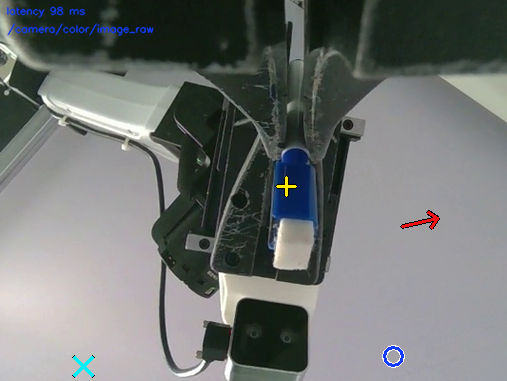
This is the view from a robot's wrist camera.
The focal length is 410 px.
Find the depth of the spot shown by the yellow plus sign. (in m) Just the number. 0.114
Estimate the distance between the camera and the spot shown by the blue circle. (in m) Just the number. 0.658
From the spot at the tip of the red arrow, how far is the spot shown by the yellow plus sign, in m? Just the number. 0.656
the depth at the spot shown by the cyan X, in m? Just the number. 0.713
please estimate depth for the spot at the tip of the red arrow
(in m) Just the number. 0.688
